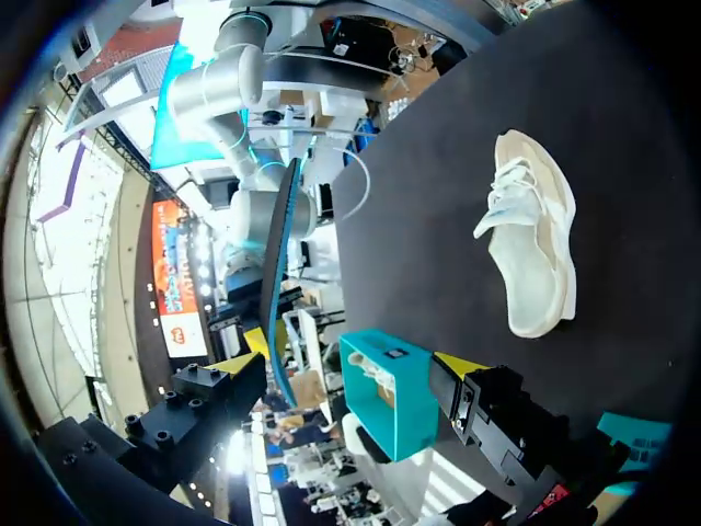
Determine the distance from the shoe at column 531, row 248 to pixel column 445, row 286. approximately 26.9 cm
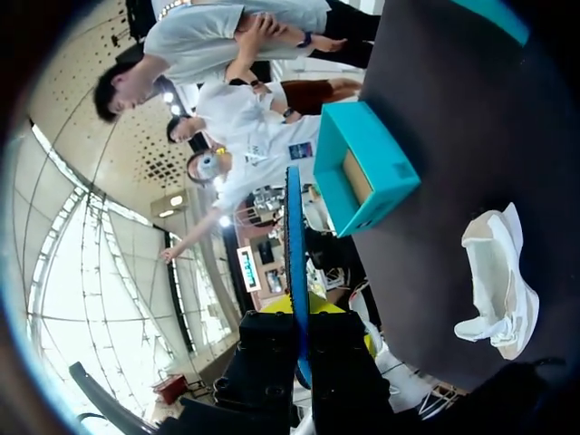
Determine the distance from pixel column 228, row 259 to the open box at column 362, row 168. approximately 765.2 cm
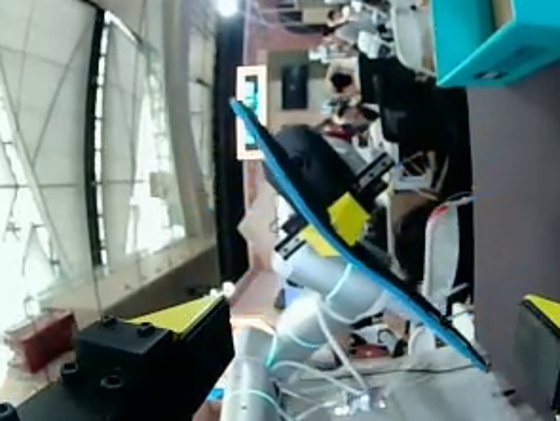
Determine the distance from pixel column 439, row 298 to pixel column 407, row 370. approximately 67.5 cm
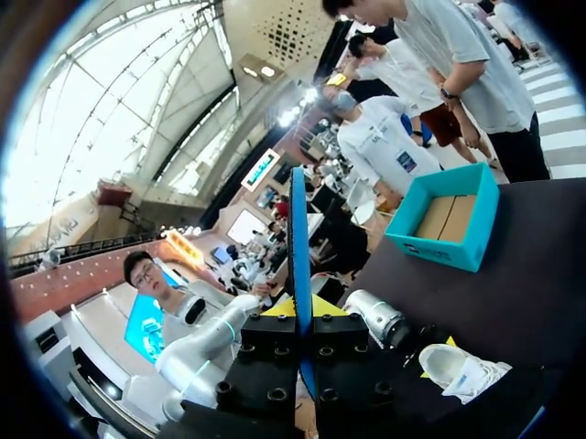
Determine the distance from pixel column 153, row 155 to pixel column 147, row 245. approximately 264.1 cm
